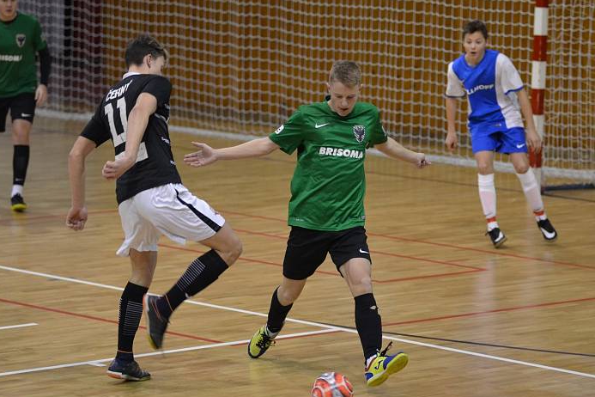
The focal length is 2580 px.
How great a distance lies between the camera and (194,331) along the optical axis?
1410 cm

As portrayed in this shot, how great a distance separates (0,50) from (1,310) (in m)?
7.64

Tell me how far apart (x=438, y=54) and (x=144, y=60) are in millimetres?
19953

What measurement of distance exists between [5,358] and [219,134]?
1958cm

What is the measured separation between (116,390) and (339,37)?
22.0m

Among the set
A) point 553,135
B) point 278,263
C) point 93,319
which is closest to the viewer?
point 93,319

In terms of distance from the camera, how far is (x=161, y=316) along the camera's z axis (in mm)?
12333

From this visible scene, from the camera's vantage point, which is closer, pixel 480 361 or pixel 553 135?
pixel 480 361

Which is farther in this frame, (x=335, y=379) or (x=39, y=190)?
(x=39, y=190)

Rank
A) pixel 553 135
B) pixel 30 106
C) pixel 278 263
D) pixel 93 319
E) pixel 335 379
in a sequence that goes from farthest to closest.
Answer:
pixel 553 135, pixel 30 106, pixel 278 263, pixel 93 319, pixel 335 379

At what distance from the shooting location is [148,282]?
39.9 feet

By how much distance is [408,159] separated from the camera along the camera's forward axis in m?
12.7

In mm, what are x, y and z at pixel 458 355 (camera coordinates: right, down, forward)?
(824, 800, 13190)

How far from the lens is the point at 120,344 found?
11989 mm

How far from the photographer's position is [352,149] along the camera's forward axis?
12247 mm

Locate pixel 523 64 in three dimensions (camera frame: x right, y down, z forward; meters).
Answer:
(2.64, -1.57, 30.25)

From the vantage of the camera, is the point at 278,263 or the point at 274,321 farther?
the point at 278,263

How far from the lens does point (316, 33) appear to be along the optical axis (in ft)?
112

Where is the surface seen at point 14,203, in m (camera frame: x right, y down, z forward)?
(-2.40, 0.04, 21.87)

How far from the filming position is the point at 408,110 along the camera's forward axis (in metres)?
32.2

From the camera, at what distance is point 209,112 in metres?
36.6

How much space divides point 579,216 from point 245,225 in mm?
3199

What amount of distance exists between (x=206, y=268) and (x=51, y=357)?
1.07m
